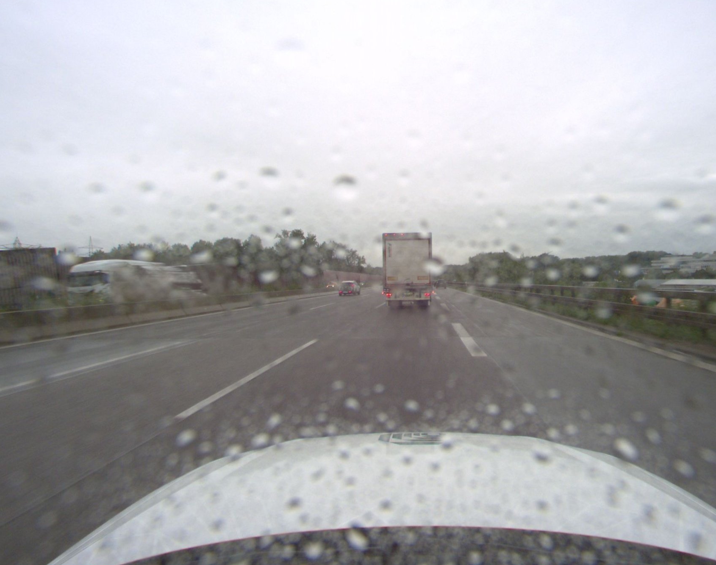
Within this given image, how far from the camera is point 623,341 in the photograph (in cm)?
877

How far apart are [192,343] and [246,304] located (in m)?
15.7

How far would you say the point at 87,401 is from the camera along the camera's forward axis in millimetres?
5862

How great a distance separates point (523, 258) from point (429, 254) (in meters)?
40.7

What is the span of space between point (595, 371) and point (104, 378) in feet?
25.9

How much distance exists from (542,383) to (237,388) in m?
4.44

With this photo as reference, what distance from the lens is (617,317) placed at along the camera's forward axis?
1174 centimetres

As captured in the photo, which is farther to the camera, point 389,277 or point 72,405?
point 389,277

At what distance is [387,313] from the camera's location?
18.5m

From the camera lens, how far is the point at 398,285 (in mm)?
20541

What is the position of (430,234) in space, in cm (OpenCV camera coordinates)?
(373, -239, 2025)

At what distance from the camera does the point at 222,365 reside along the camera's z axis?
25.9 ft

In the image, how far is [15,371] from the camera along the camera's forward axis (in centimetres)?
824

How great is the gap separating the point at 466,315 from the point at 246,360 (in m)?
10.8

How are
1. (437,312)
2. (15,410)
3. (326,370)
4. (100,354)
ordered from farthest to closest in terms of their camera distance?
(437,312) > (100,354) > (326,370) > (15,410)

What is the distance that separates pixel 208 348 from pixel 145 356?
1.23 m

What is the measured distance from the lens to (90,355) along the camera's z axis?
9547 mm

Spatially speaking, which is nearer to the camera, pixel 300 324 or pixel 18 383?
pixel 18 383

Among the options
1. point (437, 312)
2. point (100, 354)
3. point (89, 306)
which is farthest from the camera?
point (437, 312)

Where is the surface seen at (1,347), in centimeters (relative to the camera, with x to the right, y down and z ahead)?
(-862, 156, 1128)

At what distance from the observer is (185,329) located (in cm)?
1477

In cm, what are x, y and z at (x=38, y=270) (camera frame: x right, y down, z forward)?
(-2640, -107, 3812)

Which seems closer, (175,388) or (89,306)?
(175,388)
